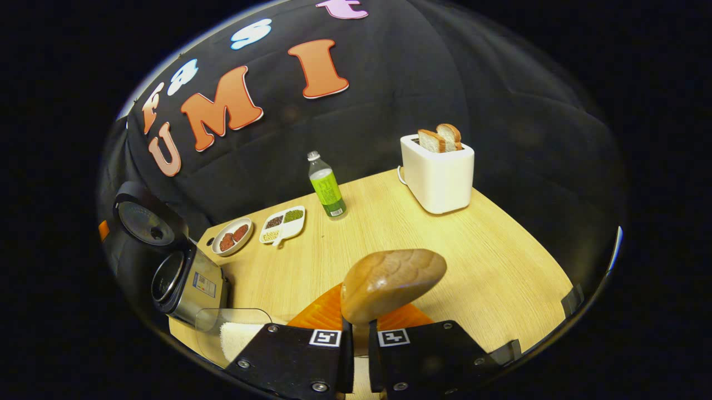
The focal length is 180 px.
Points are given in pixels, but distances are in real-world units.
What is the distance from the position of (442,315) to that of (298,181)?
25.11 inches

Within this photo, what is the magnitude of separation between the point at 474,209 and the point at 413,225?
6.19 inches

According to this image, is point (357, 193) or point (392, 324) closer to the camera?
point (392, 324)

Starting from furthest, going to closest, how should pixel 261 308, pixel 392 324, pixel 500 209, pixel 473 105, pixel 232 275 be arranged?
pixel 473 105 → pixel 232 275 → pixel 500 209 → pixel 261 308 → pixel 392 324

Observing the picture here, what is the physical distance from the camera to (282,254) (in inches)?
15.78

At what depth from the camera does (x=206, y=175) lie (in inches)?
21.58

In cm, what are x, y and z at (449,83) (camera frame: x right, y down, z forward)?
(35.2, -52.1, 45.2)

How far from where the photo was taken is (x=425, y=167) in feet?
1.033

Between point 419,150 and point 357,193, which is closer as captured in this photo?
point 419,150

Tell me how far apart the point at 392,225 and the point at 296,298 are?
270mm

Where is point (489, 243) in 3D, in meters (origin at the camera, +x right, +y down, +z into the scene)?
(0.254, 0.085, 0.263)

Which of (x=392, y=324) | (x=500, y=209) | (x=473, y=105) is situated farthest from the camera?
(x=473, y=105)

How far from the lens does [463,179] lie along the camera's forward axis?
0.303 meters

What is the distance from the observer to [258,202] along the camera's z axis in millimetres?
668

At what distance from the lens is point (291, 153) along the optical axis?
0.577 m

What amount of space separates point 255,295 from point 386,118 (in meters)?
0.700

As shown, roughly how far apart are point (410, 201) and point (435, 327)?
40.4 cm

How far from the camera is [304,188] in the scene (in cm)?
66.3

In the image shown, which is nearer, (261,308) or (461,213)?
(261,308)

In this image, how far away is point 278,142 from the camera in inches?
21.41

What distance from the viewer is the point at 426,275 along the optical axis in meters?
0.065

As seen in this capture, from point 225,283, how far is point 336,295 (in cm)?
38.6

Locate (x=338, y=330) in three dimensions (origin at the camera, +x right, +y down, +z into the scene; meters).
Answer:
(-0.010, 0.079, 0.073)
